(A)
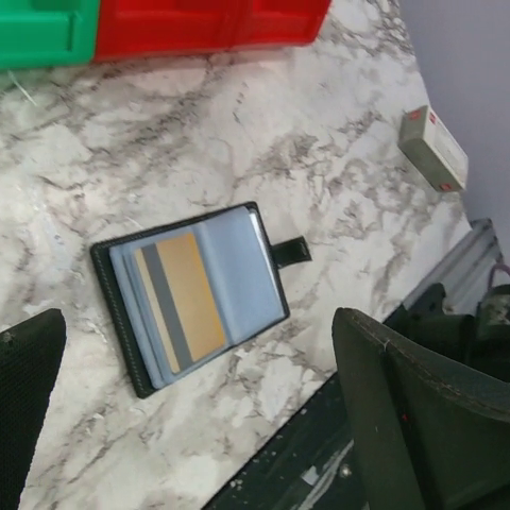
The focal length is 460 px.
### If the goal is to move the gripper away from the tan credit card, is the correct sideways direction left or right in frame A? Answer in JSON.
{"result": "right"}

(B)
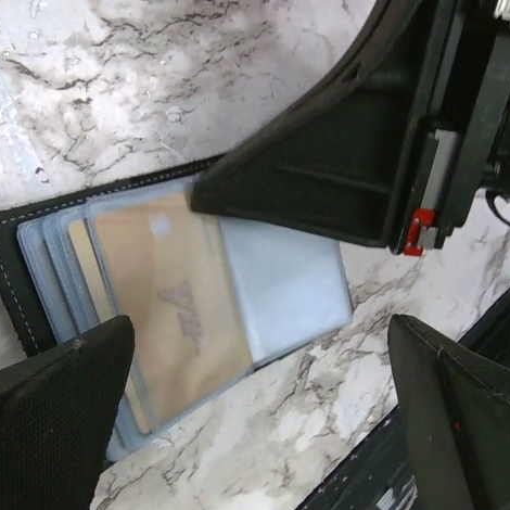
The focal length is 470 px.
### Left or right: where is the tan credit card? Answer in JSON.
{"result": "left"}

